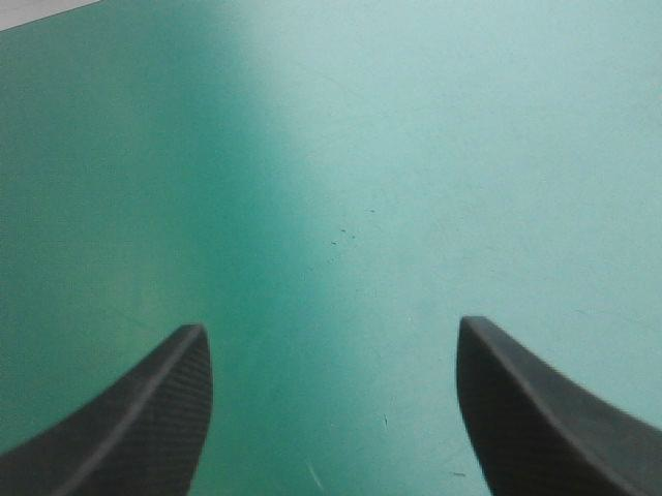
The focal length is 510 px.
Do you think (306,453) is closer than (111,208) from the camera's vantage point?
Yes

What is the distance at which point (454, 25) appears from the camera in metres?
0.509

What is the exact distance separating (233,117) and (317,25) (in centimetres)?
14.2

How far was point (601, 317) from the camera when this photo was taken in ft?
1.121

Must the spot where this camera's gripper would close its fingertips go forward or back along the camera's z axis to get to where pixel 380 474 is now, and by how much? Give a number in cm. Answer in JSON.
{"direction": "forward", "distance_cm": 19.4}

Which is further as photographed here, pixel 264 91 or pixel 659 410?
pixel 264 91

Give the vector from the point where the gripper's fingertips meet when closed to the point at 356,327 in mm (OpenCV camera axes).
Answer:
(19, 43, 246)

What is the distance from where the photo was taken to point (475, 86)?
18.28 inches

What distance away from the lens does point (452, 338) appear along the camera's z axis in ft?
1.149

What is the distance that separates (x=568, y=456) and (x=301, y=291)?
32.4cm

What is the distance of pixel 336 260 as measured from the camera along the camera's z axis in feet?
1.300

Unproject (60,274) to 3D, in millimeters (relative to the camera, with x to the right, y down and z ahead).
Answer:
(-223, 43, 432)

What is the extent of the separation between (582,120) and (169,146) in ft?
1.205

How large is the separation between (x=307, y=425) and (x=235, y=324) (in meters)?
0.092

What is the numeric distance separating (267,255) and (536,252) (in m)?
0.202

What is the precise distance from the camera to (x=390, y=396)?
337mm

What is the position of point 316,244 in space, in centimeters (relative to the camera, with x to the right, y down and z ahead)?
(-0.9, 1.7, 40.7)

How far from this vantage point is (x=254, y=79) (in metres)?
0.518

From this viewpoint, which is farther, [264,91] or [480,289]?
[264,91]

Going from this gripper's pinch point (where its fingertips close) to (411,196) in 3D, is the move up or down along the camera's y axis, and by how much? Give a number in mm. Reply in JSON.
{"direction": "up", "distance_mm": 53}

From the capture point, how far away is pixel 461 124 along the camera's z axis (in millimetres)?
445

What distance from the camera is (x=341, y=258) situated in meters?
0.397

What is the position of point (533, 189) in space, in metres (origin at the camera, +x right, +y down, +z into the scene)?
(0.160, -0.026, 0.399)

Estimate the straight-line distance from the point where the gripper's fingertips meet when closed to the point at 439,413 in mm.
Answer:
236

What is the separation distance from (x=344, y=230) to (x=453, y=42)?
0.746 feet
